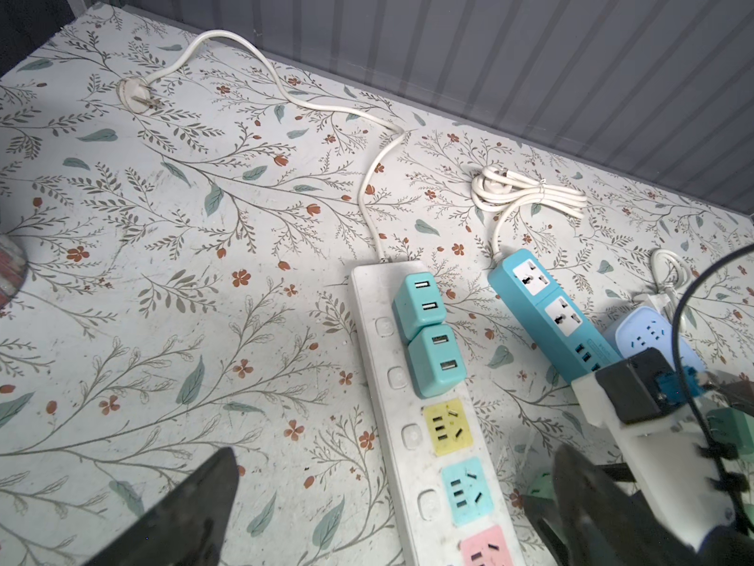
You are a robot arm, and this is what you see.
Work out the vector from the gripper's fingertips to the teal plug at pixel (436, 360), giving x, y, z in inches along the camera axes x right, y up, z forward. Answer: (1.2, 0.0, 5.1)
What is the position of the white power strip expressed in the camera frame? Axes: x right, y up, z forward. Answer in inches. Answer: (1.2, -6.4, 8.4)
